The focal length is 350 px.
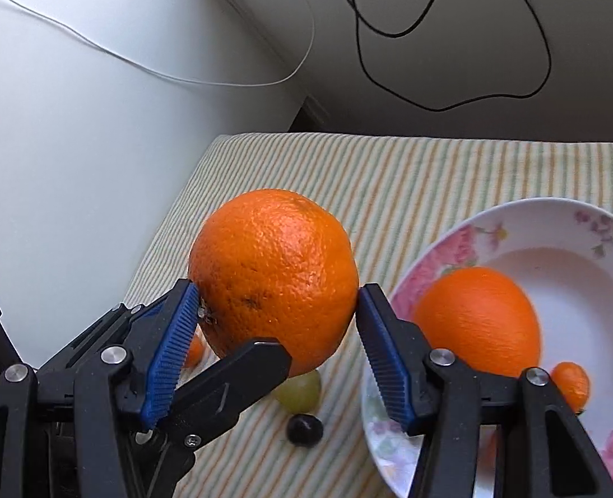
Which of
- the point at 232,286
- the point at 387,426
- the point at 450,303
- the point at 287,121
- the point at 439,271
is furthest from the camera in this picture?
the point at 287,121

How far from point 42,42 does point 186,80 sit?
0.695ft

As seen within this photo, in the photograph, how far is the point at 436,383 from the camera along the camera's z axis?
0.076 metres

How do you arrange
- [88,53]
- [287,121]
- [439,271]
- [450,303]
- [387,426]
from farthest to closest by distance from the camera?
[287,121] → [88,53] → [439,271] → [387,426] → [450,303]

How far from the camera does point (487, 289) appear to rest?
5.31 inches

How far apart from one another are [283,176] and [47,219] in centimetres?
28.9

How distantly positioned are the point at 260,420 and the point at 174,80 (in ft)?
1.384

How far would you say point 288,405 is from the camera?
0.676ft

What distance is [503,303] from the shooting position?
0.420 feet

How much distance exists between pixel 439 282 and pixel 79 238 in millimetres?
401

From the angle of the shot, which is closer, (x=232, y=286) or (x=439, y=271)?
(x=232, y=286)

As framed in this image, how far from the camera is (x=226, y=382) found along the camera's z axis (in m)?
0.094

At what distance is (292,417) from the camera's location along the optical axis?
0.202 meters

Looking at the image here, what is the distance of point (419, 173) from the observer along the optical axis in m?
0.246

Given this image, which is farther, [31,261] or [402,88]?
[402,88]

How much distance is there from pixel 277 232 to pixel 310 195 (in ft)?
0.656

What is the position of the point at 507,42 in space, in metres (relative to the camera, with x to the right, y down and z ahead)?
(0.250, -0.231, 0.304)

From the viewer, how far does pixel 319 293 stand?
0.347ft

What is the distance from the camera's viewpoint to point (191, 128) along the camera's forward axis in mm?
442

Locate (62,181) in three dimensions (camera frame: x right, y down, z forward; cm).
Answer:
(-28.9, -7.2, 32.9)

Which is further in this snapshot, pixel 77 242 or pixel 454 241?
pixel 77 242

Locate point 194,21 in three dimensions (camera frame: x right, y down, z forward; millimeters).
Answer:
(-157, -326, 398)

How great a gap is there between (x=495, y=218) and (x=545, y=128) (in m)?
0.358
